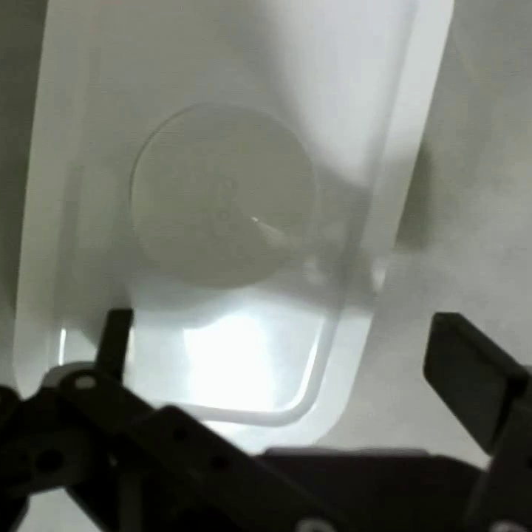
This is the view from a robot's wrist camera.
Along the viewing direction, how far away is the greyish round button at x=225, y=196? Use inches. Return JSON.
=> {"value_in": 7.0}
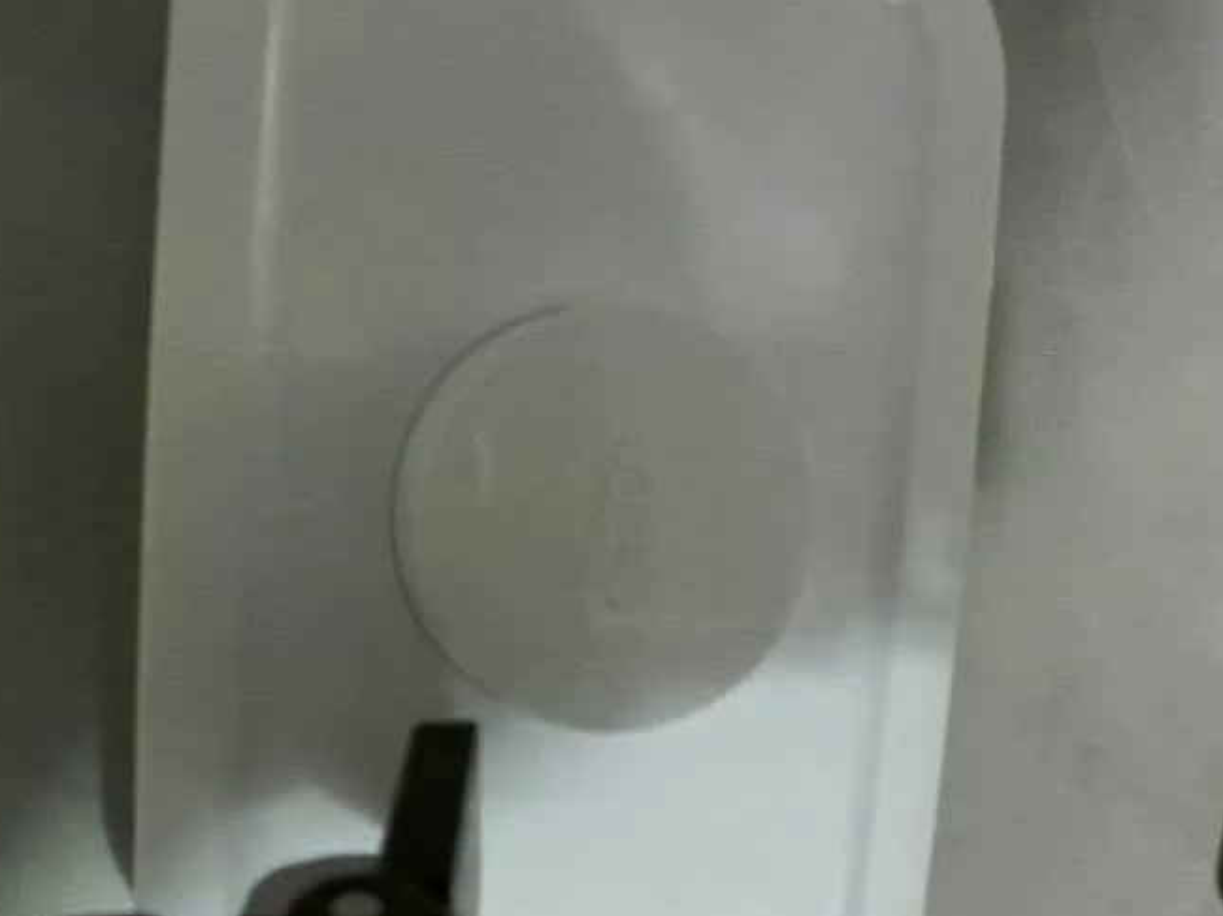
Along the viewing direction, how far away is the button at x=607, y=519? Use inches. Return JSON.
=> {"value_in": 6.9}
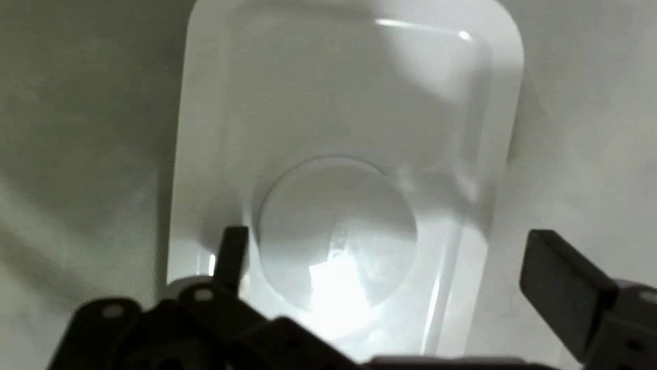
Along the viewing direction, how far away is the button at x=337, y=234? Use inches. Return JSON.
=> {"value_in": 7.4}
